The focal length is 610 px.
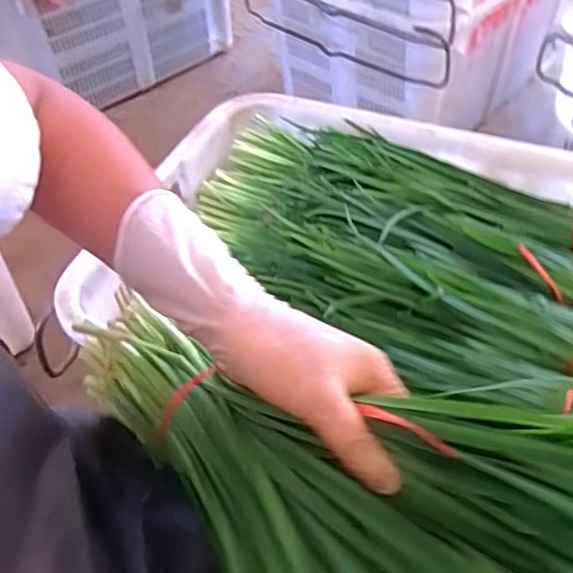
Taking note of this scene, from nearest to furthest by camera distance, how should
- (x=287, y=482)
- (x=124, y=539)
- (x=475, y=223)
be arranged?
1. (x=287, y=482)
2. (x=124, y=539)
3. (x=475, y=223)

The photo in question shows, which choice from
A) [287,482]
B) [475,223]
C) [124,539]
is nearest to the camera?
[287,482]

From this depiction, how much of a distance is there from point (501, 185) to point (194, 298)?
1.895 feet

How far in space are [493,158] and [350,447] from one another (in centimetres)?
59.9

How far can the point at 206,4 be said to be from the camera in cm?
142.9

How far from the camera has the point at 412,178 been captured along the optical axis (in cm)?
76.6

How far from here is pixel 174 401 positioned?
1.281 ft

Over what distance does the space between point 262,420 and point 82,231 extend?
17.5 cm

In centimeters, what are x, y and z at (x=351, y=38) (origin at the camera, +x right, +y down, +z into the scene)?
(12.8, -44.5, 109.0)

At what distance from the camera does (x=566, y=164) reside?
2.448ft

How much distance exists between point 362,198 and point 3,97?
44.7cm

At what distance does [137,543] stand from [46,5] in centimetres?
108.0

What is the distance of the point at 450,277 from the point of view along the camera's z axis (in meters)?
0.68

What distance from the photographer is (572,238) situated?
2.389 feet

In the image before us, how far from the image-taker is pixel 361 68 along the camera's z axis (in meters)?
1.14

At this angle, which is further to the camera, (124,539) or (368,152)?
(368,152)

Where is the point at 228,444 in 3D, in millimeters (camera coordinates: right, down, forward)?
(-29, 90, 352)

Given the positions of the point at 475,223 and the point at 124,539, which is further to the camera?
the point at 475,223

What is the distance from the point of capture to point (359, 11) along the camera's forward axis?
104.2 centimetres

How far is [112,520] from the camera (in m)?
0.41

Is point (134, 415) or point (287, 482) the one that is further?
point (134, 415)

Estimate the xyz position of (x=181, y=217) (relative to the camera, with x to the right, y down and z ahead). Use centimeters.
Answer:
(-5.8, -4.1, 37.4)

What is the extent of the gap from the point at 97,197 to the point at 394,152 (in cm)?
50.9
